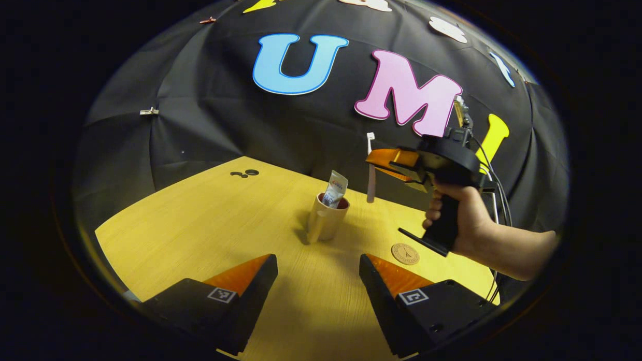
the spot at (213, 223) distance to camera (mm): 307
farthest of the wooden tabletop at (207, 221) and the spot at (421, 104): spot at (421, 104)
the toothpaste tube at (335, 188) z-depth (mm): 337
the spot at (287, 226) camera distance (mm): 387
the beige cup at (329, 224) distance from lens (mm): 351
